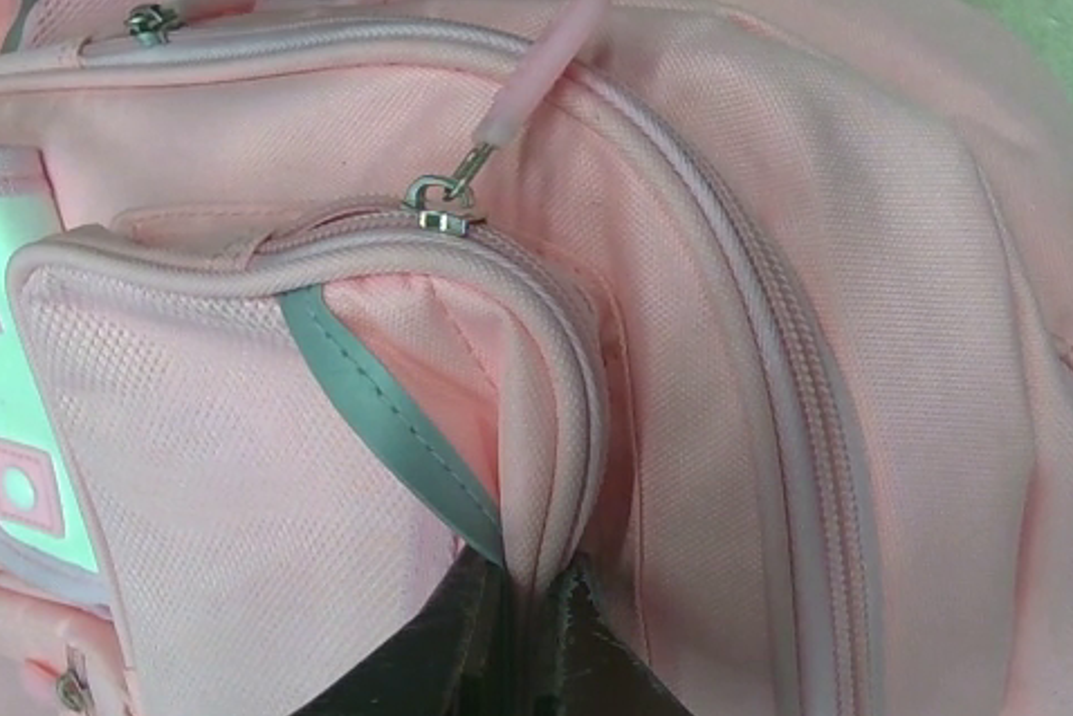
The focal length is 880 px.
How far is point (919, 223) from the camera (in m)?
0.145
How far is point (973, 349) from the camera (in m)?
0.148
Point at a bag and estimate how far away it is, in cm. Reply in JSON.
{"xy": [775, 313], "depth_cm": 13.8}
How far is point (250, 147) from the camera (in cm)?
17.5
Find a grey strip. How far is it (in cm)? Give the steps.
Position in the image: (375, 407)
Edges: (283, 295), (502, 557)
Apparent size = √((502 - 283)² + (557 - 295)²) = 341 px
True size ≈ 5.5 cm
Distance from the camera = focal length · true size / apparent size = 880 · 5.5 / 341 = 14.2 cm
